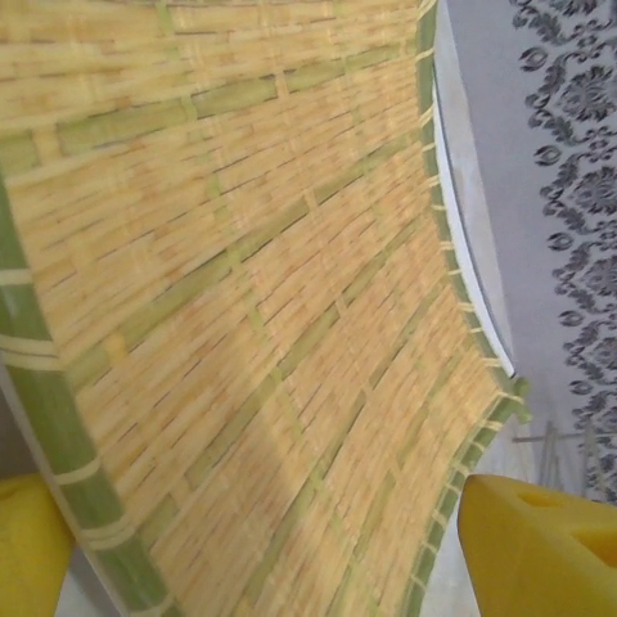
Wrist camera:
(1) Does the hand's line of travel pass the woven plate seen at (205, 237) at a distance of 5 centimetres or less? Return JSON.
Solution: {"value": true}
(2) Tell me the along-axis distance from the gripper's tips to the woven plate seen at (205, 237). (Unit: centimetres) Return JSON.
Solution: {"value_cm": 4.5}
